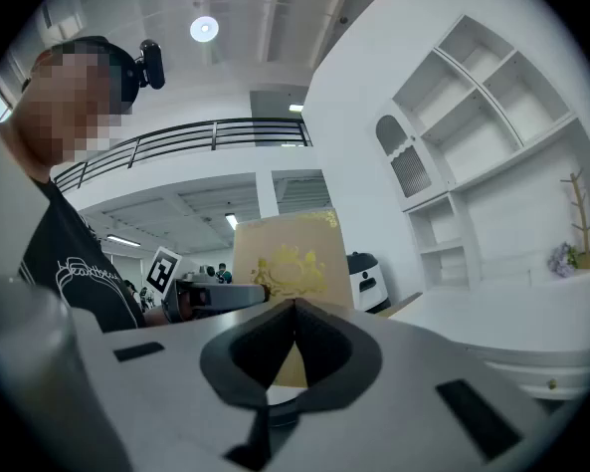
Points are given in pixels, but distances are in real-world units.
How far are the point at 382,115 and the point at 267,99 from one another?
384.7cm

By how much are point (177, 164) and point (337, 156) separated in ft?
7.041

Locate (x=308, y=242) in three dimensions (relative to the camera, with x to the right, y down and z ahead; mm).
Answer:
(18, 8, 191)

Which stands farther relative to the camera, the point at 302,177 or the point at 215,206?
the point at 215,206

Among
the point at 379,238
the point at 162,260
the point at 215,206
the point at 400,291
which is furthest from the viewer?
the point at 215,206

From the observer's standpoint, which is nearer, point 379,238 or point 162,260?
point 162,260

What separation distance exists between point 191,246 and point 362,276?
5647 mm

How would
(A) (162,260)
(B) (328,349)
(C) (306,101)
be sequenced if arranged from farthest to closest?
(C) (306,101) > (A) (162,260) > (B) (328,349)

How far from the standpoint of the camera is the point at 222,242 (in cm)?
497.6

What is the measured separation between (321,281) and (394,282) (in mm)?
1366

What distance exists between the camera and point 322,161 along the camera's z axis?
203.6cm

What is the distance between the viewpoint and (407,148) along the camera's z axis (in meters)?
0.633

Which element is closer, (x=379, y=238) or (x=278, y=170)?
(x=379, y=238)

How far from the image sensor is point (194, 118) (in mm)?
2189

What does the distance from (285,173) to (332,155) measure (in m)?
0.705

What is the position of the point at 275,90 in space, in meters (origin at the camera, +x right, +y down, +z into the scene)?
(-0.524, -3.751, 2.889)

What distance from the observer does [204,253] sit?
17.132 feet

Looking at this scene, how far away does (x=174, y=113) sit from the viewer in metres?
2.122

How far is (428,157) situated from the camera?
0.539m

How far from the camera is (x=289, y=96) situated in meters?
3.101

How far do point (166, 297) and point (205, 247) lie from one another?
5763mm

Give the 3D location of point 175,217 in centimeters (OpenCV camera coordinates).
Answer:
(-259.4, -37.0, 275.4)

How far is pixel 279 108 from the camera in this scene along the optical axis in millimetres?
3191
